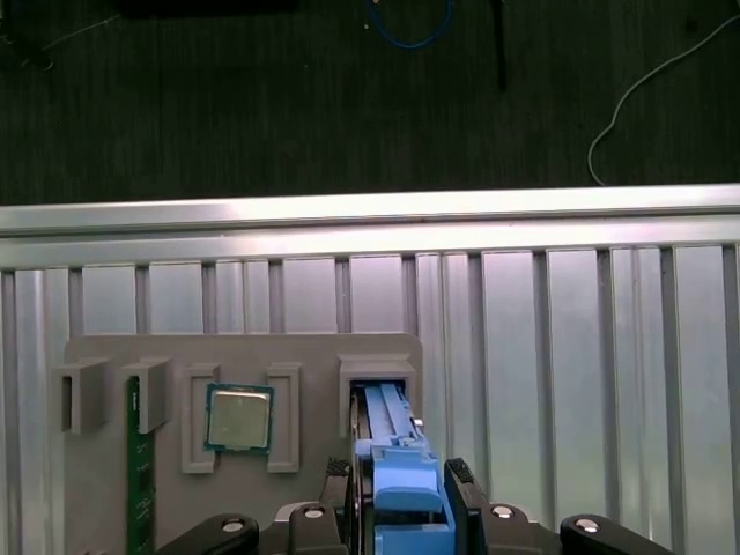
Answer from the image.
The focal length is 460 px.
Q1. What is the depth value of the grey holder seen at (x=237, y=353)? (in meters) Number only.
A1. 0.262

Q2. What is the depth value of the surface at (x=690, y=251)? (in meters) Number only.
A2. 0.278

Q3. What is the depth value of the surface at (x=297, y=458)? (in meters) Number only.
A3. 0.252

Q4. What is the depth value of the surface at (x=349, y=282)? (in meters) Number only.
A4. 0.273

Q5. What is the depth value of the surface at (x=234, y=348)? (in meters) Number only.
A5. 0.262

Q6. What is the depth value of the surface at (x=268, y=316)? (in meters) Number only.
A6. 0.269

